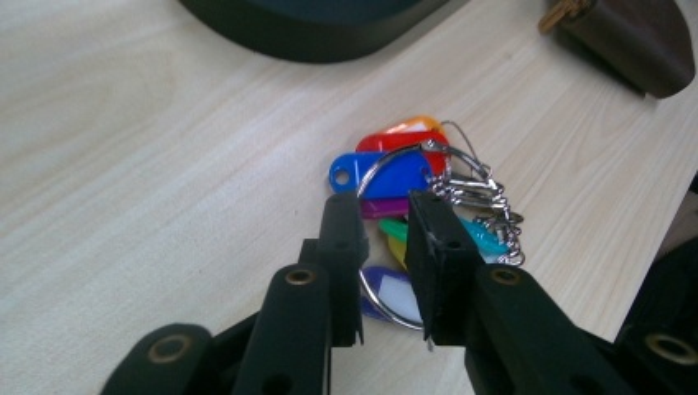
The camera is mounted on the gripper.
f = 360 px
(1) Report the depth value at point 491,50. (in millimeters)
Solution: 223 mm
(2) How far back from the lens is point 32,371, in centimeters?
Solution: 11.5 cm
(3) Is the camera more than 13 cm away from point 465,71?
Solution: Yes
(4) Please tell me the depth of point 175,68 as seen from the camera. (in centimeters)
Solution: 15.8 cm
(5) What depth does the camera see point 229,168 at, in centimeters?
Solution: 15.2 cm
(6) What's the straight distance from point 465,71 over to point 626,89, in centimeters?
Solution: 13.9 cm
